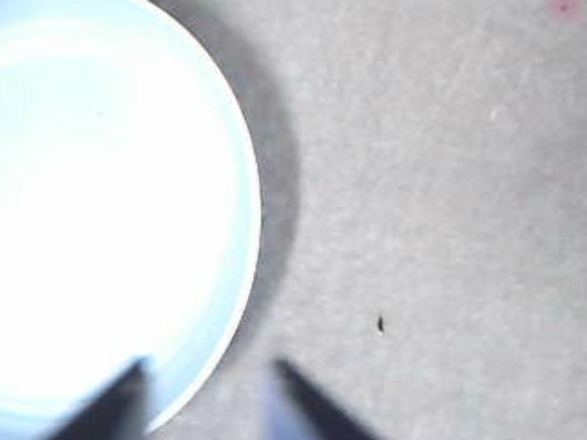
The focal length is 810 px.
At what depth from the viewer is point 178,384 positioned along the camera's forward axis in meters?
0.310

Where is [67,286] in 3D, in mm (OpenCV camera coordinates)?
(-94, 28, 334)

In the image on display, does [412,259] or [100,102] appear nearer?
[412,259]

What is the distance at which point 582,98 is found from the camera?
303 mm

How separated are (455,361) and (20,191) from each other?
0.625ft

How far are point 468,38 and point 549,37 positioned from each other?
2.8 cm

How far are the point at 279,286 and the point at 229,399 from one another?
0.159ft

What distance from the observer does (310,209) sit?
31.9cm

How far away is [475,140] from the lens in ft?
1.014

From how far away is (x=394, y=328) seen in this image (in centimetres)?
30.9

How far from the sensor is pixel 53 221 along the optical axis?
1.111ft

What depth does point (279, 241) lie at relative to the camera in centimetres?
32.0

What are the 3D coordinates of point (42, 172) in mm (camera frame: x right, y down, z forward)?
(-107, -20, 342)

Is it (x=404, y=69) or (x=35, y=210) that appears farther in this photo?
(x=35, y=210)

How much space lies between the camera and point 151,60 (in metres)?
0.336

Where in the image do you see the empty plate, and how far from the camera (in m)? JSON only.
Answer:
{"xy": [33, 210], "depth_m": 0.340}

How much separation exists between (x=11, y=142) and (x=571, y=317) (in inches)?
9.20
